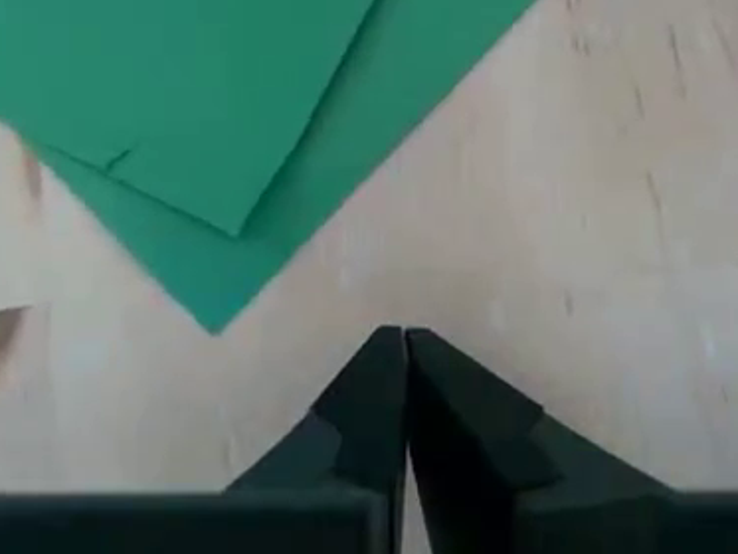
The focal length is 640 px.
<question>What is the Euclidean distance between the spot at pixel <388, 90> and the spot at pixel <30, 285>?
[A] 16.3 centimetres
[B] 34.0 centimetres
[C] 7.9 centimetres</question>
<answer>C</answer>
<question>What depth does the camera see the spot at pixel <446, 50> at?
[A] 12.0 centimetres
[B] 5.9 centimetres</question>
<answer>A</answer>
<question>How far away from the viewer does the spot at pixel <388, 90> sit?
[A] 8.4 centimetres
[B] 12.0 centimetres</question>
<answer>B</answer>
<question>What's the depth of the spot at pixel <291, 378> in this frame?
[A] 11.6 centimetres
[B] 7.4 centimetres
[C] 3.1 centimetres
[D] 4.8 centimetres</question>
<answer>A</answer>
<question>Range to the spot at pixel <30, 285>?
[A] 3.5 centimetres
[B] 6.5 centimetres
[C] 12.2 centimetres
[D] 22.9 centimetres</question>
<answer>C</answer>
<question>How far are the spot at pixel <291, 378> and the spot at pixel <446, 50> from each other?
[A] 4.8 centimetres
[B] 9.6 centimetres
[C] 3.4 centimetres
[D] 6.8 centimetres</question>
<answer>D</answer>
